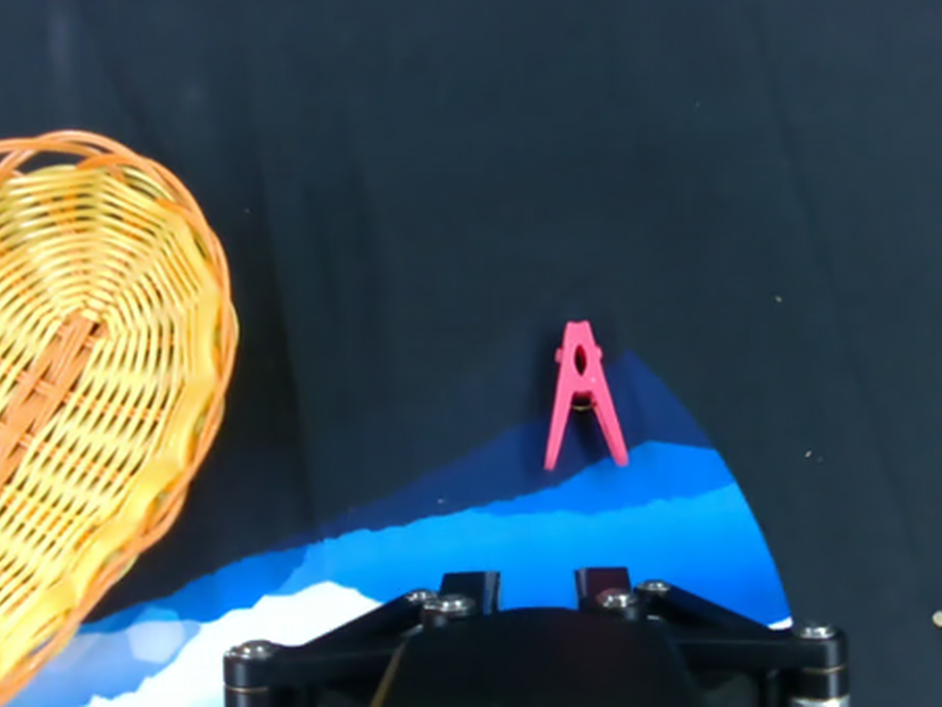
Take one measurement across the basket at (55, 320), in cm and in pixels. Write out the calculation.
Physical size ≈ 17.1 cm
Edges: (52, 134), (52, 655)
Size in the image = 655 − 134 = 521 px
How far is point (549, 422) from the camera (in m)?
0.36
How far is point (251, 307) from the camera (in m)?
0.36
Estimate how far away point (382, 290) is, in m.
0.37
